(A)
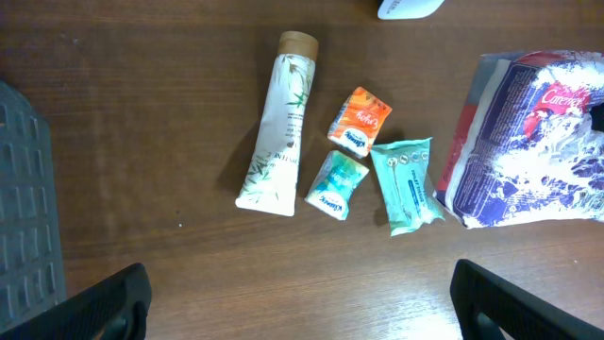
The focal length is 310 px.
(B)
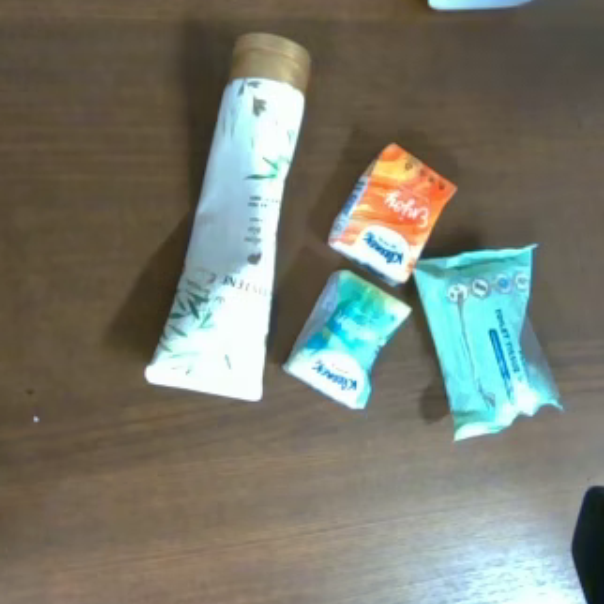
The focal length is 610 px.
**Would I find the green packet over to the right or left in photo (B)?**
right

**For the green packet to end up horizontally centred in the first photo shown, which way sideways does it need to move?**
left

